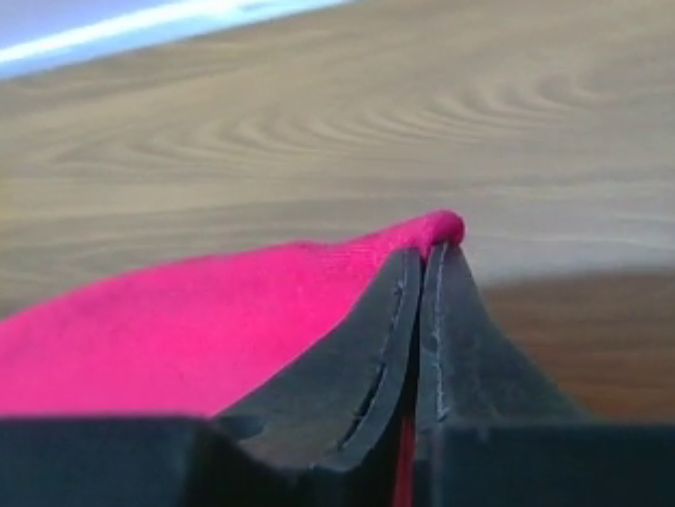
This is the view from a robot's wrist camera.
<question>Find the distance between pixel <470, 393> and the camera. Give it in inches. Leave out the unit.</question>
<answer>3.3</answer>
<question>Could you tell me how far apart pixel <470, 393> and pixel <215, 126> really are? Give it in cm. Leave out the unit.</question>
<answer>43.4</answer>
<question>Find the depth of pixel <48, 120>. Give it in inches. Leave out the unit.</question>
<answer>25.2</answer>
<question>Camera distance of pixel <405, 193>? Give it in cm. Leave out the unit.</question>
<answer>39.5</answer>
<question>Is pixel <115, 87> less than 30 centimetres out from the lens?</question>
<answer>no</answer>
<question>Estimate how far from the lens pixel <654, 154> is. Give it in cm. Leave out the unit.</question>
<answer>30.9</answer>
